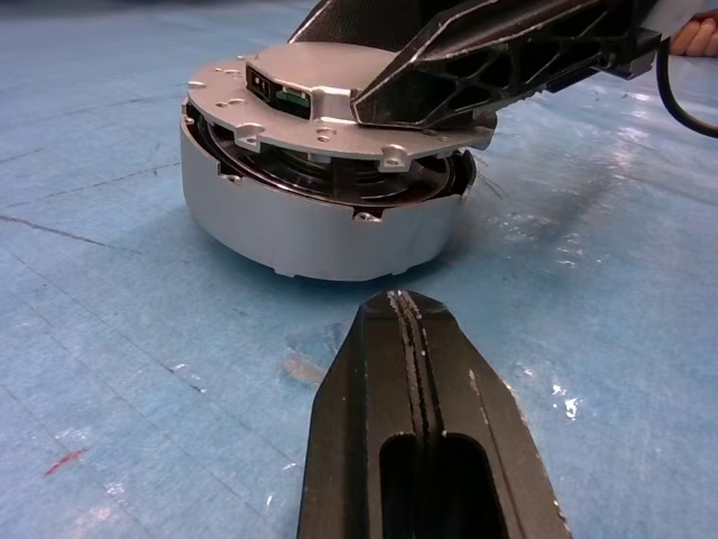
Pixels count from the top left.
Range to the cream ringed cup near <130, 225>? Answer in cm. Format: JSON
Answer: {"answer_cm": null}
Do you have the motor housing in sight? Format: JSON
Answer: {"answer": true}
